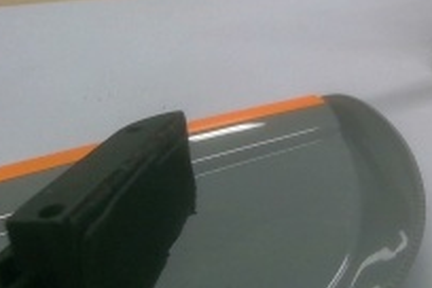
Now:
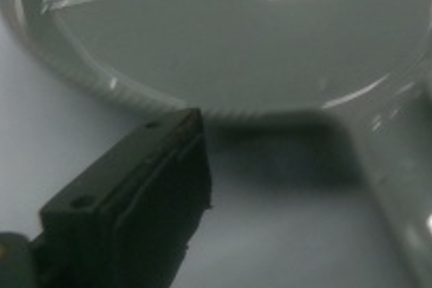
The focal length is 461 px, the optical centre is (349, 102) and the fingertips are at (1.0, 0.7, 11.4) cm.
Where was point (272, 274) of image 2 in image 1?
out of view
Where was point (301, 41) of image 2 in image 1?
[250, 257]
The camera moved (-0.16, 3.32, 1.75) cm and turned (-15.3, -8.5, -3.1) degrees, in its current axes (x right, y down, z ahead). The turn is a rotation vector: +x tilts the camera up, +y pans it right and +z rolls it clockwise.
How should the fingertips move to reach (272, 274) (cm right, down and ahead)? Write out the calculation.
In image 1: out of view, so can't triangulate
Depth ≈ 12.2 cm
Right of the camera = (x − centre x) × depth / focal length = (272 − 349) × 12.2 / 461 = -2.0 cm
Down from the camera = (y − centre y) × depth / focal length = (274 − 102) × 12.2 / 461 = 4.6 cm
From the fingertips = (right, down, depth) − fingertips = (-2.0, 4.6, 12.2) − (1.0, 0.7, 11.4) = (-3.0, 3.9, 0.8) cm
Would the fingertips close on that exact spot? no
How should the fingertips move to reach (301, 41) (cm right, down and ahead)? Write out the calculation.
In image 1: (250, 257)
Lens distortion: small
Corrected for the turn = (250, 257) rotated by (15.3, 8.5, 3.1) degrees = (319, 123)
Shift in y = 123 − 41 = 82 px
Pixels from centre = 123 − 102 = 21 px
Depth = (focal length × move down − pixels from centre × move ahead) / shift = (461 × 3.32 − 21 × 1.75) / 82 = (1530.52 − 36.75) / 82 = 1493.77 / 82 = 18.2 cm
Right of the camera = (x − centre x) × depth / focal length = (301 − 349) × 18.2 / 461 = -1.9 cm
Down from the camera = (y − centre y) × depth / focal length = (41 − 102) × 18.2 / 461 = -2.4 cm
From the fingertips = (right, down, depth) − fingertips = (-1.9, -2.4, 18.2) − (1.0, 0.7, 11.4) = (-2.9, -3.1, 6.8) cm
Would the fingertips close on that exact spot? no
